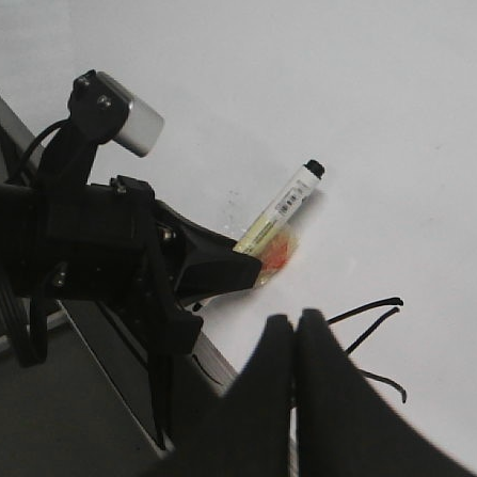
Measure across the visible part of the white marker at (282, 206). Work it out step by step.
True size ≈ 8.0 cm
Opposite edges: (244, 253), (319, 163)
Size in pixels = √((319 - 244)² + (253 - 163)²) = 117 px
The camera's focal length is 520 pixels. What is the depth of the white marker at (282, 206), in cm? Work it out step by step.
Distance from the camera = focal length · true size / size in pixels = 520 · 8.0 / 117 = 35.6 cm
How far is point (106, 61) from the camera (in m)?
0.52
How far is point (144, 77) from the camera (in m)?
0.48
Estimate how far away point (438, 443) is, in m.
0.28
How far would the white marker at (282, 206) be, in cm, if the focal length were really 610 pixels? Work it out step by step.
Distance from the camera = focal length · true size / size in pixels = 610 · 8.0 / 117 = 41.7 cm
